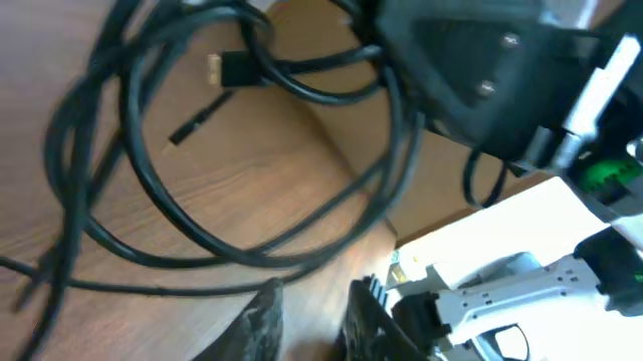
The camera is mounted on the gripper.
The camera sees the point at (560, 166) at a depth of 5.8 inches.
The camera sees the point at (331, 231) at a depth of 27.7 inches.
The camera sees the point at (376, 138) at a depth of 39.1 inches.
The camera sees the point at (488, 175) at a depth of 35.3 inches.
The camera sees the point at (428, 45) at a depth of 5.0 inches.
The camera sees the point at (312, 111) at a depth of 40.1 inches.
